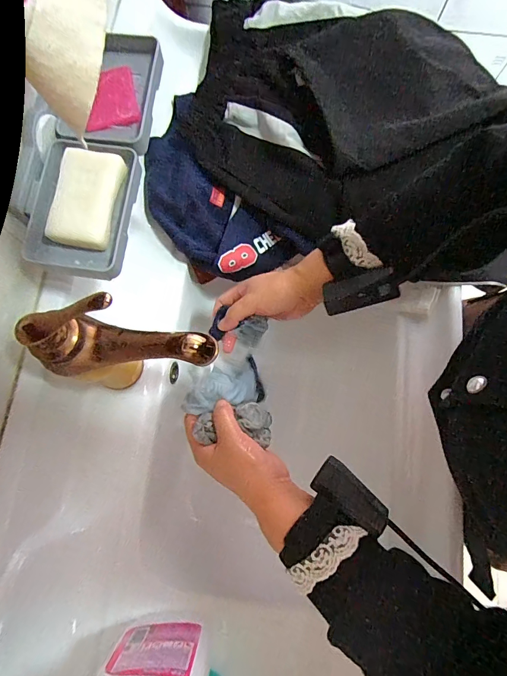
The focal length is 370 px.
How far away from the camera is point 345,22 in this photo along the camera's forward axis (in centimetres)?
51.1

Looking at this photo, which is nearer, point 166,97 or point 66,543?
point 66,543

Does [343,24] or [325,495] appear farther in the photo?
[343,24]

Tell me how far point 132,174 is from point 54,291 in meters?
0.152

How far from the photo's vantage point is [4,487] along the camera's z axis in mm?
395

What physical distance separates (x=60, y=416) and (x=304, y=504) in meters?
0.306

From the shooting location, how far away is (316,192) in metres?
0.498

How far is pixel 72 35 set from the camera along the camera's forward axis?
15.4 centimetres

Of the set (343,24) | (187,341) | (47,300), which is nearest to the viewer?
(187,341)

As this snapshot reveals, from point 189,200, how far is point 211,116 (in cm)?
12.8

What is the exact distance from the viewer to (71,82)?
0.527 feet

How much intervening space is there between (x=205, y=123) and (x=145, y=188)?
0.419 ft

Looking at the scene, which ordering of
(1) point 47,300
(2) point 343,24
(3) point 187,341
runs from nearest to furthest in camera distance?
1. (3) point 187,341
2. (1) point 47,300
3. (2) point 343,24

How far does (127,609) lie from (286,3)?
31.59 inches

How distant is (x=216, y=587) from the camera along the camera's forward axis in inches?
17.44

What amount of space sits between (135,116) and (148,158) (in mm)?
126

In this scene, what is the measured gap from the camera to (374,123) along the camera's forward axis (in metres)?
0.476

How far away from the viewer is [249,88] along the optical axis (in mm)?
517

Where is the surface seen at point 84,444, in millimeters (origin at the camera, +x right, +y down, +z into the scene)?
(-209, 131, 456)

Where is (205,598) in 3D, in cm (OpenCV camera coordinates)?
(-5.6, 30.7, 43.6)

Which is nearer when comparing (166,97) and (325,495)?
(325,495)

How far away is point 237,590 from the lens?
447 millimetres

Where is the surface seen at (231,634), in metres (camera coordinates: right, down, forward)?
(-0.026, 0.345, 0.430)
